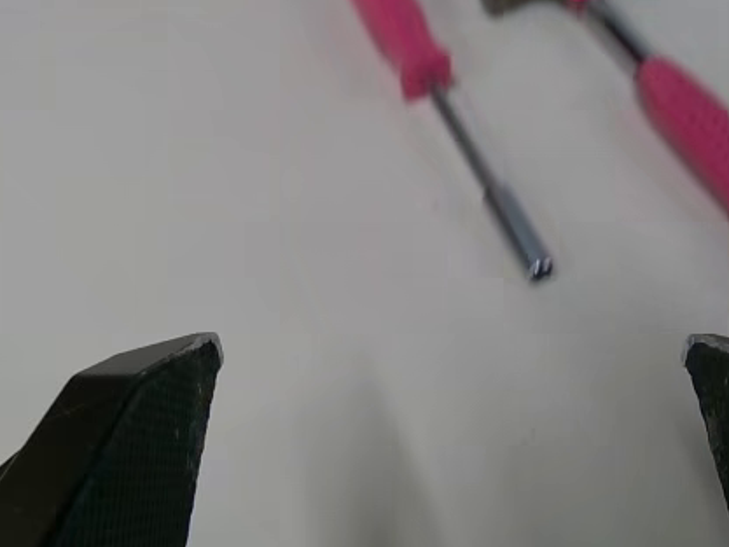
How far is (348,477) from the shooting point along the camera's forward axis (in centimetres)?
16.3

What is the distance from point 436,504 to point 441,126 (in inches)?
5.06

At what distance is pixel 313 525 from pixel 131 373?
0.313ft

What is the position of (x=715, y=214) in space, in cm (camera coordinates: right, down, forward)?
(10.3, -1.8, 20.0)

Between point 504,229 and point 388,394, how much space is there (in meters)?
0.062

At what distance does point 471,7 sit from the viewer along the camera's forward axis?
0.902ft

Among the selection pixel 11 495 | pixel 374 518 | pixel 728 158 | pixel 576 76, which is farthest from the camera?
pixel 576 76

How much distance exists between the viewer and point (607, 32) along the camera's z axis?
25.0cm

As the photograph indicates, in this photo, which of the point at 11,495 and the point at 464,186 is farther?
the point at 464,186

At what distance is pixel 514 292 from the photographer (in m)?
0.191

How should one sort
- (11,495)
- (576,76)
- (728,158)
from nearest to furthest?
(11,495) → (728,158) → (576,76)

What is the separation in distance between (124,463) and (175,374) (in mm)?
17

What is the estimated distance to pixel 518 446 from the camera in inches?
6.42

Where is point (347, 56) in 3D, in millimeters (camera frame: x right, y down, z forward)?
(-7, -81, 264)

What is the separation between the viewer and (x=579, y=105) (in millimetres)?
236

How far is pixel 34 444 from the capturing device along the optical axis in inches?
2.56

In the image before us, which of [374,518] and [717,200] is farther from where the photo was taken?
[717,200]

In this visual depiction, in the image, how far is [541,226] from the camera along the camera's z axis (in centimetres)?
20.5

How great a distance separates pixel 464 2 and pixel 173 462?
0.243 m

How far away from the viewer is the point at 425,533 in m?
0.154

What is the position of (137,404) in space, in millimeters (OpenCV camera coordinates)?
(-23, 14, 72)

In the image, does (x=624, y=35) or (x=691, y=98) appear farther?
(x=624, y=35)
